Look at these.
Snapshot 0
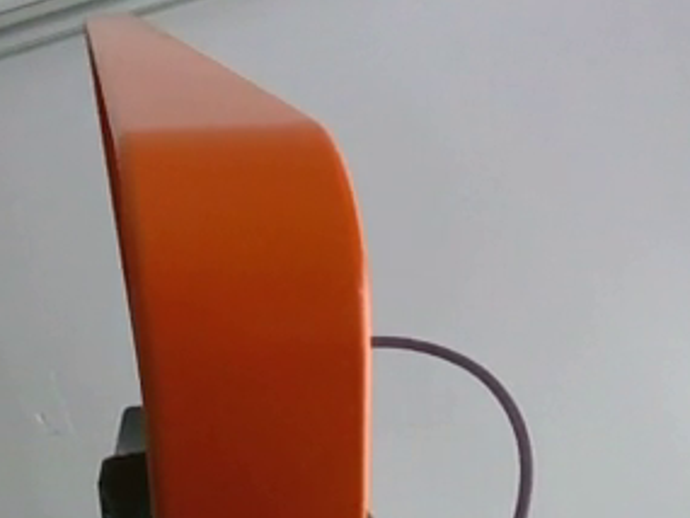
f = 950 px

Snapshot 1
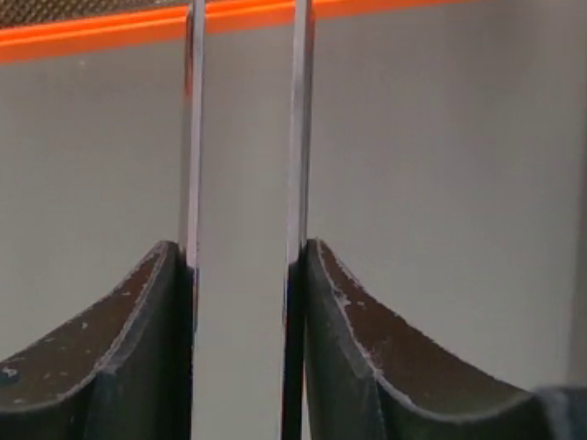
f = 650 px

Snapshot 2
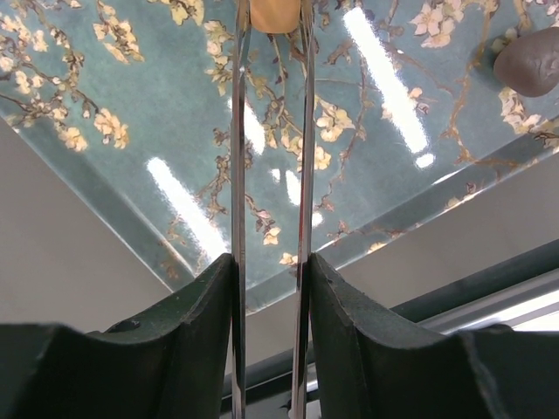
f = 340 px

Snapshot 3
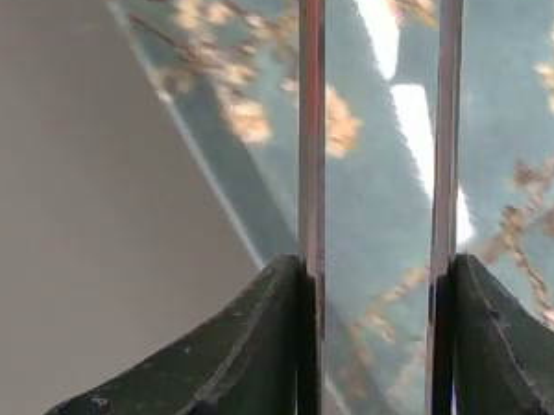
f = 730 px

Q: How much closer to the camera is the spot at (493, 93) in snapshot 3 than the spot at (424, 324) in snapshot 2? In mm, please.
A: 40 mm
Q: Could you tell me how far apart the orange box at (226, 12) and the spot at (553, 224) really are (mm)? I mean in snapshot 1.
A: 170 mm
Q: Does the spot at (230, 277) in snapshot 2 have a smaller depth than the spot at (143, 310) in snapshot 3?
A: yes
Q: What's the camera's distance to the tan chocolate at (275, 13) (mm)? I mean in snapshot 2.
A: 149 mm
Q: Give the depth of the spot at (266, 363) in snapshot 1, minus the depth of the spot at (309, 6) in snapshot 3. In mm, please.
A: 73 mm
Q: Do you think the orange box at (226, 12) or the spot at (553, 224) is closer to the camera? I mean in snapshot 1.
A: the orange box at (226, 12)
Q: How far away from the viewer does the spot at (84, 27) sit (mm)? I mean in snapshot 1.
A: 236 mm
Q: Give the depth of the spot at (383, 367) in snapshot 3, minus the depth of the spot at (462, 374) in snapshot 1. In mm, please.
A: 209 mm
